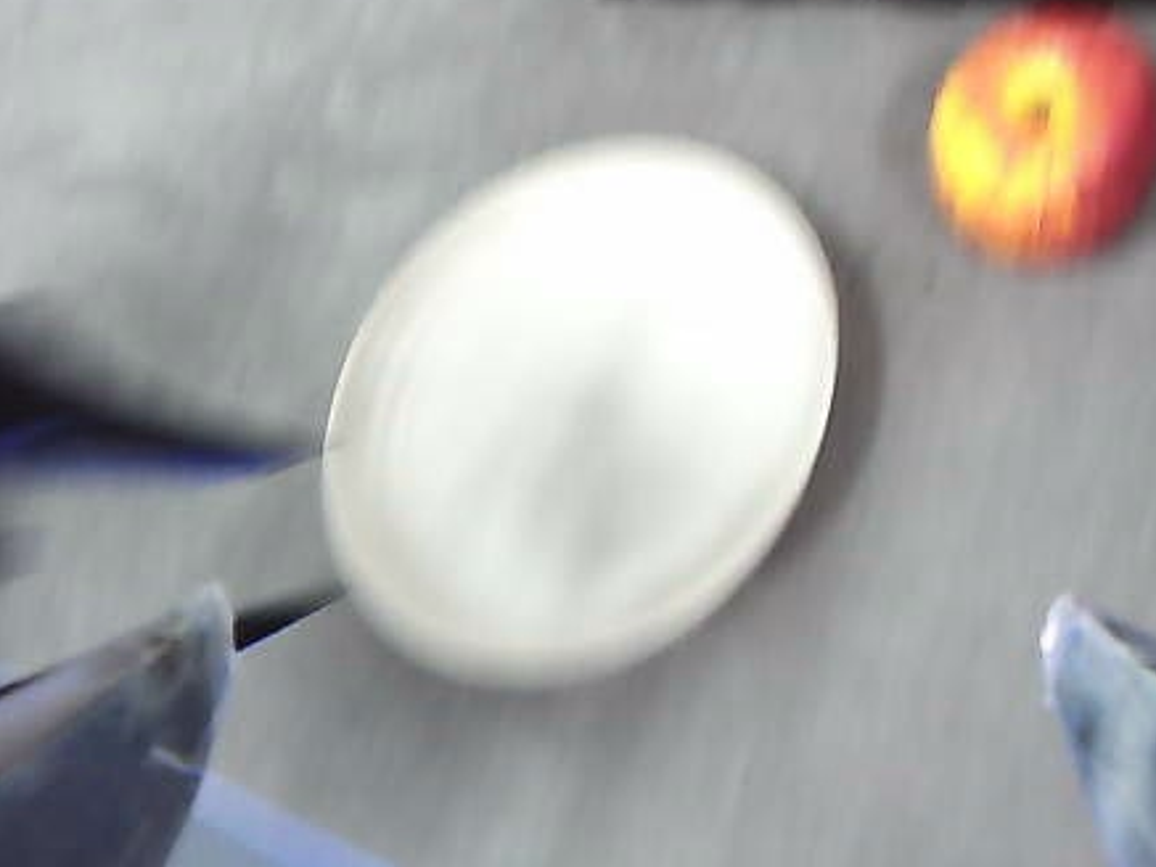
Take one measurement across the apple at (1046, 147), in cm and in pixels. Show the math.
True size: about 7.9 cm
Edges: (1046, 6), (1046, 263)
Size in pixels = 263 - 6 = 257 px
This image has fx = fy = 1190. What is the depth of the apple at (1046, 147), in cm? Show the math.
Distance from the camera = focal length * true size / size in pixels = 1190 * 7.9 / 257 = 36.6 cm
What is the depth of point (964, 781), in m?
0.35
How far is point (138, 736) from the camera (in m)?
0.11
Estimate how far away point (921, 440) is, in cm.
39.6
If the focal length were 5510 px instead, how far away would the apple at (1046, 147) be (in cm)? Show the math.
Distance from the camera = focal length * true size / size in pixels = 5510 * 7.9 / 257 = 169.4 cm
